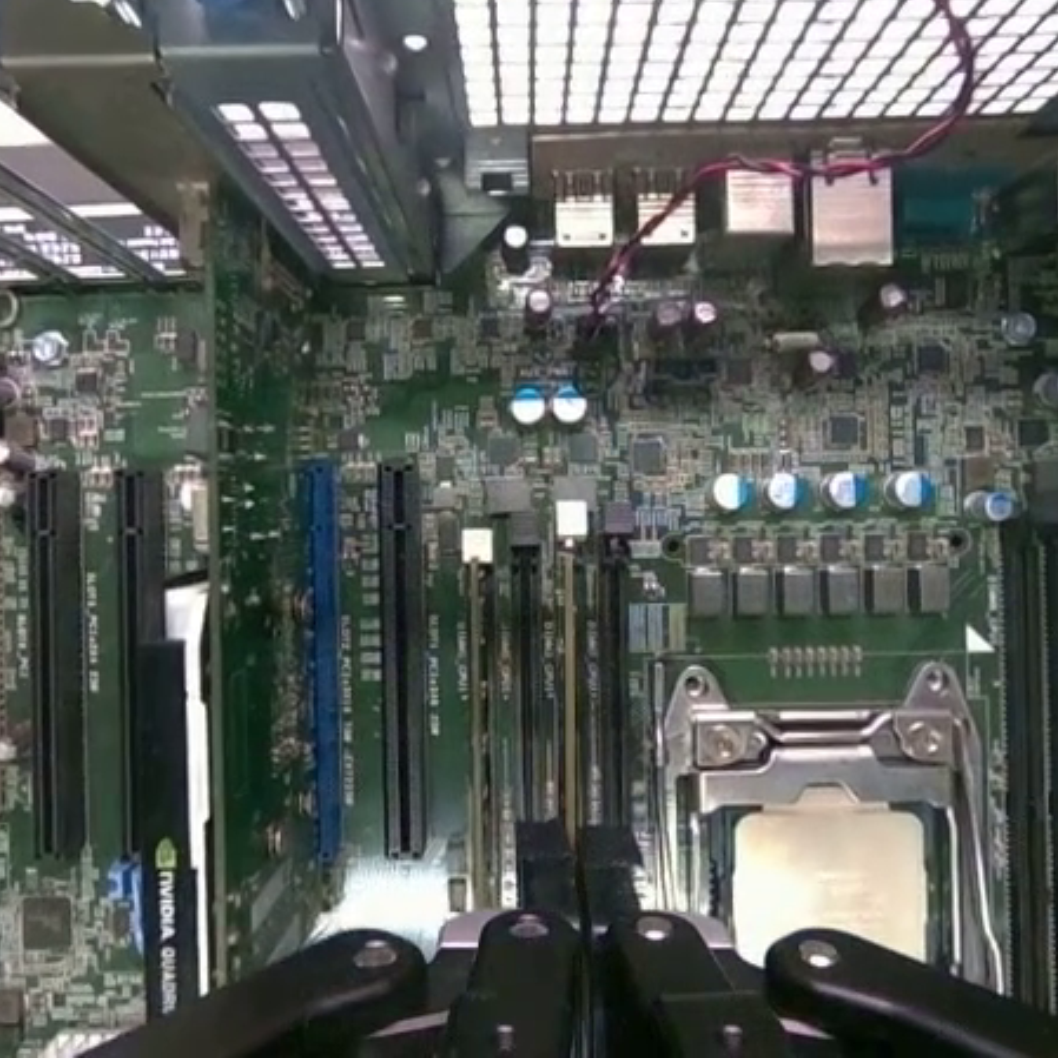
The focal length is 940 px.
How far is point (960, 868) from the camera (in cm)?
21.3
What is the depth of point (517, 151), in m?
0.191
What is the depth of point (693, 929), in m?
0.112
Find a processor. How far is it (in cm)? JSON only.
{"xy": [835, 873], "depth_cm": 20.9}
